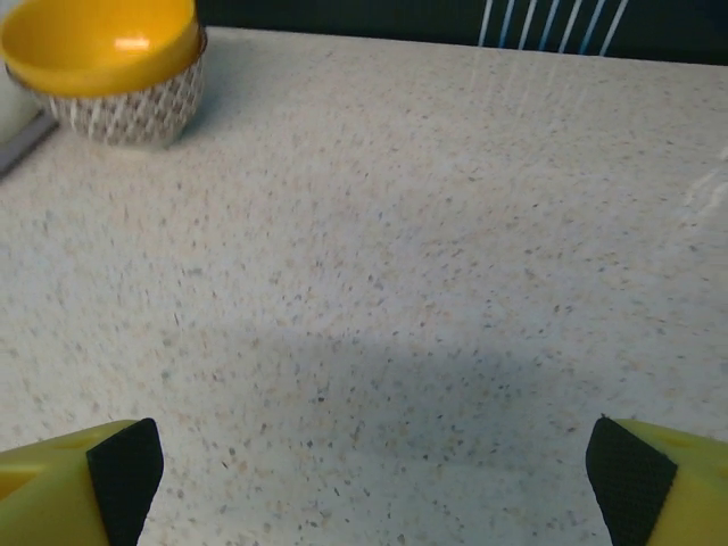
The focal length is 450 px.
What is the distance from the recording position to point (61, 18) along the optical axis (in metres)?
0.281

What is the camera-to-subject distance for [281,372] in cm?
21.0

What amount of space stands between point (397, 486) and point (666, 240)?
0.214 m

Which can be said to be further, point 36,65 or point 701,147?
point 701,147

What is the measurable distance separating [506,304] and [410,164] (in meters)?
0.121

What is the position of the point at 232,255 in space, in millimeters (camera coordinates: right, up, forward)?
(-75, 13, 252)

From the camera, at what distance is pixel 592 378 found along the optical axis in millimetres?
209

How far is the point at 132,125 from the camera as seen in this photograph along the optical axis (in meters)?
0.264

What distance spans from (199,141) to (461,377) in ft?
0.789

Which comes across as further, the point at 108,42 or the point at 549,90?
the point at 549,90

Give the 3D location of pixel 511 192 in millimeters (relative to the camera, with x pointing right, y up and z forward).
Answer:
(94, 55, 286)

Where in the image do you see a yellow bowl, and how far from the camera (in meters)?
[108, 68], 0.233 meters

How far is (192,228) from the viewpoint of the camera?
264 mm

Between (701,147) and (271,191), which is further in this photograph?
(701,147)

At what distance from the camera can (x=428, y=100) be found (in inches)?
13.72

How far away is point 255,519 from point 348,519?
0.036 metres

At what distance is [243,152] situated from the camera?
1.006 ft

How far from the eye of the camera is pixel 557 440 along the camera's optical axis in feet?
0.629
